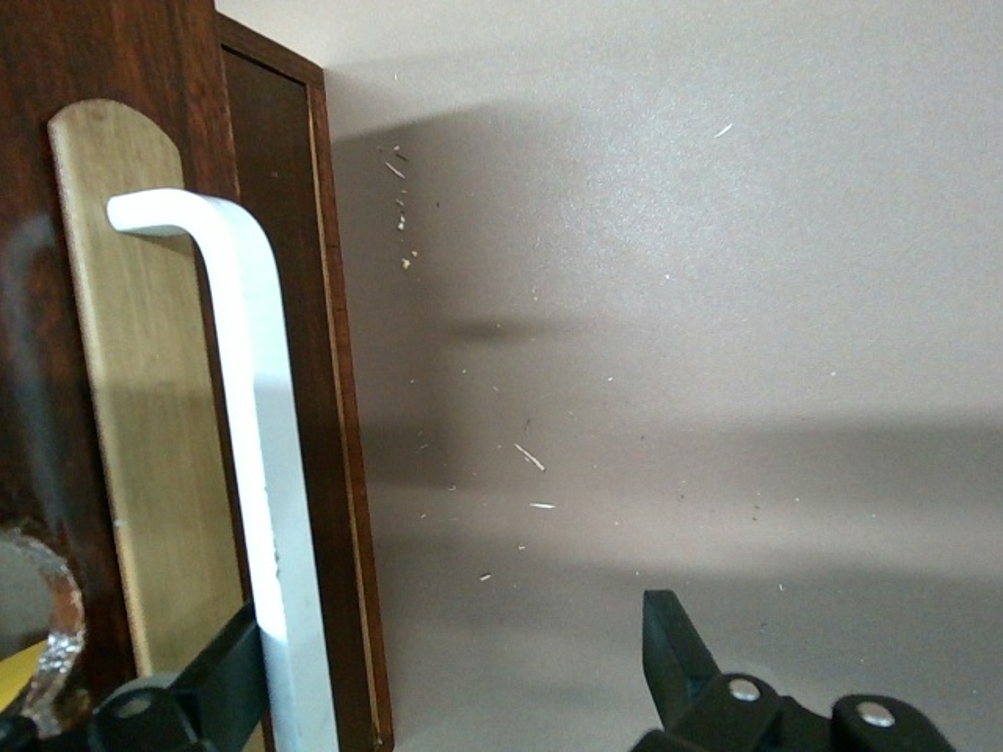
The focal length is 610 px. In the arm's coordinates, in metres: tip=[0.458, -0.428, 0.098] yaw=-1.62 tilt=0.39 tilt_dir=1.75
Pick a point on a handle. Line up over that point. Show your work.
Handle: pixel (231, 238)
Going straight down, the gripper lands at: (574, 486)
Gap right in the picture ≈ -0.033 m
Gap up in the picture ≈ 0.098 m
Picture right, in the arm's axes = (cos(yaw), sin(yaw)) = (cos(-1.62), sin(-1.62)) = (-0.049, -0.999)
Picture up, in the arm's axes = (-sin(yaw), cos(yaw)) = (0.999, -0.049)
Move = gap right × picture right + gap up × picture up = -0.033 × (-0.049, -0.999) + 0.098 × (0.999, -0.049) = (0.100, 0.028) m
Goal = tip + move = (0.458, -0.428) + (0.100, 0.028) = (0.558, -0.400) m
Distance to move = √(0.100² + 0.028²) = 0.104 m
Lined up already (within 0.02 m)? 0.104 ≥ 0.02, so no
